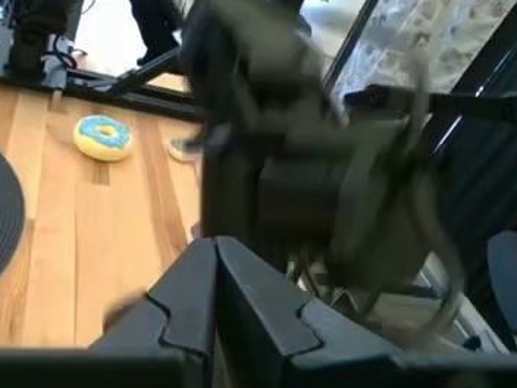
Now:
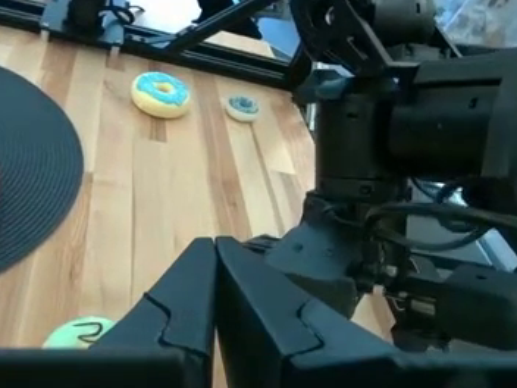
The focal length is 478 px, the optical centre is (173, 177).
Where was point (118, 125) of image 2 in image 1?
[60, 170]
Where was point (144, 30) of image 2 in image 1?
[87, 73]
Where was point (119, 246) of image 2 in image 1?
[62, 294]
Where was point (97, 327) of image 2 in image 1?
hidden
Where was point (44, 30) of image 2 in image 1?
out of view
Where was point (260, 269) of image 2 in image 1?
on the gripper
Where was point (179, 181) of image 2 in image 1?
[123, 224]
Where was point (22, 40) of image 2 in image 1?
out of view
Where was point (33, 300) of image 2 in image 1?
out of view
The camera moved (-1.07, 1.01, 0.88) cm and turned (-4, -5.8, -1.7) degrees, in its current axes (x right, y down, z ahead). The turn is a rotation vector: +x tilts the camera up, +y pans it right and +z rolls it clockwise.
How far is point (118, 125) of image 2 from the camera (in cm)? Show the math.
Same point in image 1: (60, 170)
Lens distortion: small
Corrected for the turn = (60, 170) rotated by (4, 5.8, 1.7) degrees = (111, 134)
Parallax in y = 134 - 125 = 9 px, too small to triangulate
Estimated depth ~ 60.7 cm
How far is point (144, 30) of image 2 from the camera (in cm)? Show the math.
Same point in image 1: (87, 73)
Lens distortion: small
Corrected for the turn = (87, 73) rotated by (4, 5.8, 1.7) degrees = (139, 37)
Parallax in y = 37 - 30 = 7 px, too small to triangulate
Estimated depth ~ 79.0 cm
